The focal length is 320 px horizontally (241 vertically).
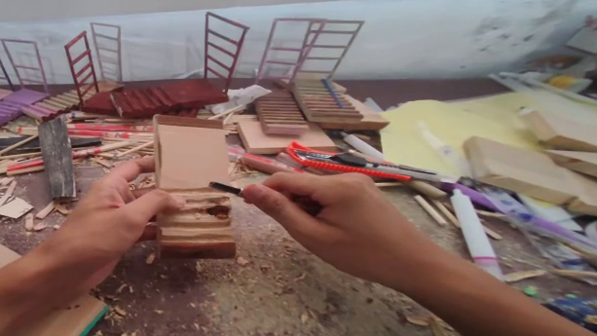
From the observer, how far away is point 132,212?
17.7cm

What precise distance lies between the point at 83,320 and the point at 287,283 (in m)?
0.164

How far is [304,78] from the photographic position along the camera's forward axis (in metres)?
0.584

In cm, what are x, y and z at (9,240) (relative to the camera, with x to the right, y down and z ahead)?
(-24.6, 9.0, 21.1)

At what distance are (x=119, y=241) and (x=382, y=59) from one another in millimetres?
672

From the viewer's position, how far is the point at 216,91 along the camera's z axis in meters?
0.453

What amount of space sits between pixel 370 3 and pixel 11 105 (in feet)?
1.968

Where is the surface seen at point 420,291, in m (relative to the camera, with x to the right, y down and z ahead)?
(0.063, 0.095, 0.236)

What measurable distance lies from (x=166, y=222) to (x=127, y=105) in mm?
265

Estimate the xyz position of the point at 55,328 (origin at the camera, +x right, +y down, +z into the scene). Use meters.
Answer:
(-0.149, 0.146, 0.165)

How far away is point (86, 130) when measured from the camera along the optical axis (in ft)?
1.161

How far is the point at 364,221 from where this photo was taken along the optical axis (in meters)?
0.233

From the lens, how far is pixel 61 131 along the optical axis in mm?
310

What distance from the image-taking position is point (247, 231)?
31.1 centimetres

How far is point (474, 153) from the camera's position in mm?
469

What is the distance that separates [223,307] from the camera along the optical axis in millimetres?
241

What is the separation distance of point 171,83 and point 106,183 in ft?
1.096

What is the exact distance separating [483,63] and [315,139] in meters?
0.477
